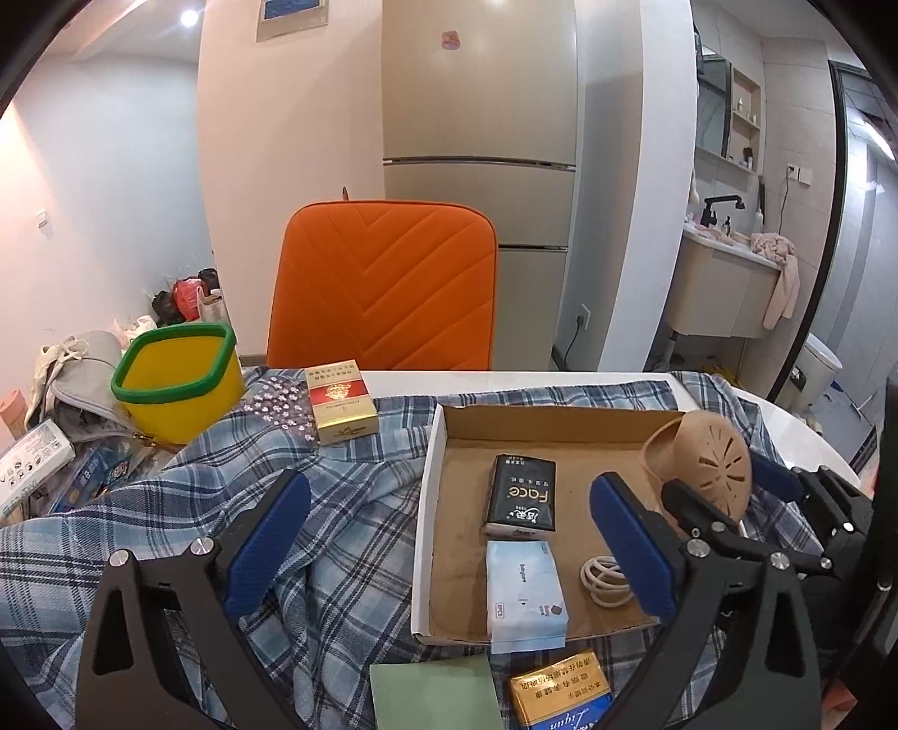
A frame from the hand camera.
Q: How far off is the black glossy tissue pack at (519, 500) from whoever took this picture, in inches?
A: 9.0 inches
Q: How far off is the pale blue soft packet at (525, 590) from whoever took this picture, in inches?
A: 6.2 inches
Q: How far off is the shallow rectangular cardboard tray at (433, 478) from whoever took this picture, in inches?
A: 9.2 inches
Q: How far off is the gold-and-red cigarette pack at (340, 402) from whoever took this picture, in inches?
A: 11.9 inches
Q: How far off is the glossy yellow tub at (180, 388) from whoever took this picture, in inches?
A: 8.9 inches
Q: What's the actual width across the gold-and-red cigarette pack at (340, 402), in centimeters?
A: 5.5 centimeters
